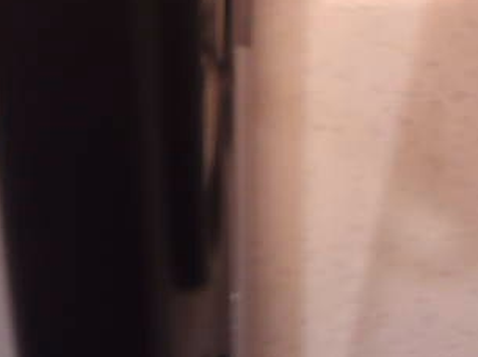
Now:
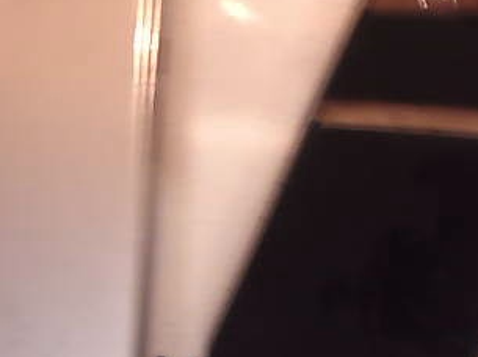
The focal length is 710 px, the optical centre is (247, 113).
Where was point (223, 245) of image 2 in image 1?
[360, 166]
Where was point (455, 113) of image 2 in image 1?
out of view
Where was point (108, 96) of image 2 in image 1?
out of view
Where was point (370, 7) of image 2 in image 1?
out of view
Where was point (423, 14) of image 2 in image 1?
out of view
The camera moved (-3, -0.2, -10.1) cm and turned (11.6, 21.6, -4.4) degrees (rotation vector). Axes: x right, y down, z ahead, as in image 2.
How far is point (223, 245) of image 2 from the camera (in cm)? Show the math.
Same point in image 1: (360, 166)
Lens distortion: small
Without the rotation = (360, 166) rotated by (-11.6, -21.6, 4.4) degrees = (77, 317)
Parallax in x = 77 − 223 = -146 px
Pixels from centre = 77 − 247 = -170 px
Depth = (focal length × move right − pixels from centre × move ahead) ÷ parallax = (710 × (-3) − (-170) × (-10.1)) ÷ (-146) = (-2130 − 1717) ÷ (-146) = -3847 ÷ (-146) = 26.3 cm
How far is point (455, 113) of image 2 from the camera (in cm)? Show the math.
Same point in image 1: out of view, so can't triangulate
Depth by eye ≈ 23.2 cm
